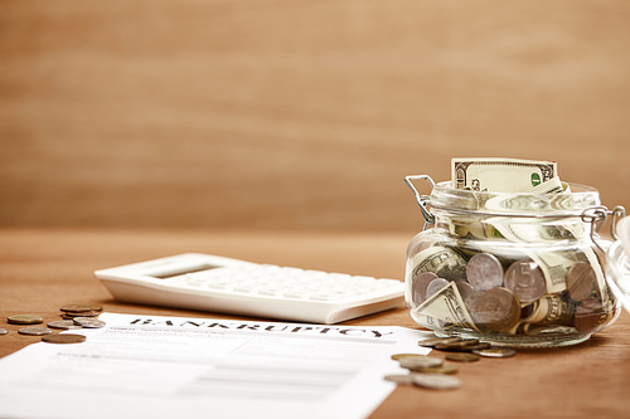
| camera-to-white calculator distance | 835 mm |
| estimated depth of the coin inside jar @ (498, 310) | 711 mm |
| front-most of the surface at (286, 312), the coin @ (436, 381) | The coin @ (436, 381) |
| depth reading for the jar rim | 728 mm |
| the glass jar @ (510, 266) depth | 709 mm |
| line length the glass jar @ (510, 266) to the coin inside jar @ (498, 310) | 24 mm |
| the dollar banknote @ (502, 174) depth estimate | 769 mm |
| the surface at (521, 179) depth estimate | 768 mm |
